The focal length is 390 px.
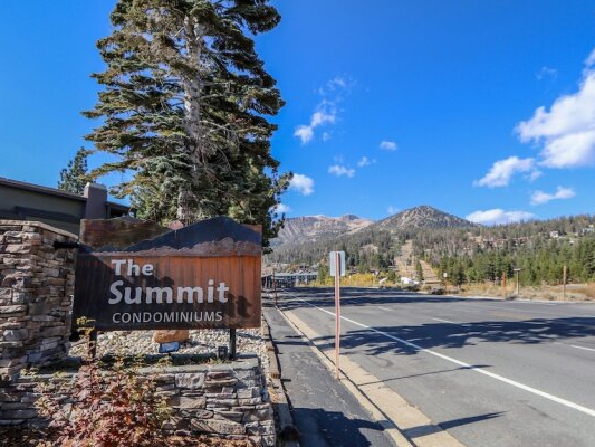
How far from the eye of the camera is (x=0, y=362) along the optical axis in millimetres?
4307

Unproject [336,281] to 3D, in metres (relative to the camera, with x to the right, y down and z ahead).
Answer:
(0.89, 1.30, 8.83)

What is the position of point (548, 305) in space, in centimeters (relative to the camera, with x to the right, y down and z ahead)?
(1682, 550, 2558)

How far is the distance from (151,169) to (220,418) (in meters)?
8.39

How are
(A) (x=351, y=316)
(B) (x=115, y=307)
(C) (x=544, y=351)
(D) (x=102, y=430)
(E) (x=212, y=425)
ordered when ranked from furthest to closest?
1. (A) (x=351, y=316)
2. (C) (x=544, y=351)
3. (B) (x=115, y=307)
4. (E) (x=212, y=425)
5. (D) (x=102, y=430)

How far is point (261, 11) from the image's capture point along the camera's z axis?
40.2 ft

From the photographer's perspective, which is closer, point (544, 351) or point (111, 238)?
point (111, 238)

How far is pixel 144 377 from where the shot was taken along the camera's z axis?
417 cm

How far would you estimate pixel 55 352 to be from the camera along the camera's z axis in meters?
5.04

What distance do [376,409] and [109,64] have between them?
11.6 meters

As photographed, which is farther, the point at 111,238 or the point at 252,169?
the point at 252,169

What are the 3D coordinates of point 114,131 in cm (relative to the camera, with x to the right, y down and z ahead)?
(-533, -269, 1178)

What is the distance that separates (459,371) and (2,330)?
7.66 m

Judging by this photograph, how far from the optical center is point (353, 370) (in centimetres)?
846

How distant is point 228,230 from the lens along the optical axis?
16.9 feet

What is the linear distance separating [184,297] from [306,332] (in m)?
9.70

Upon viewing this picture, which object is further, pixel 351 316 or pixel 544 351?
pixel 351 316

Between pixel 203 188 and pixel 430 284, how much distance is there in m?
56.7

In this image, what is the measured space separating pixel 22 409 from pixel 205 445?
6.55 feet

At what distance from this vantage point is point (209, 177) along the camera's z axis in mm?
11873

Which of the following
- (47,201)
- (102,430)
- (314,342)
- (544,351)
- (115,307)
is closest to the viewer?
(102,430)

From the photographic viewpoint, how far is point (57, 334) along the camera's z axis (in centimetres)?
509

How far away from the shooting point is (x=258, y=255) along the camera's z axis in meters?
5.07
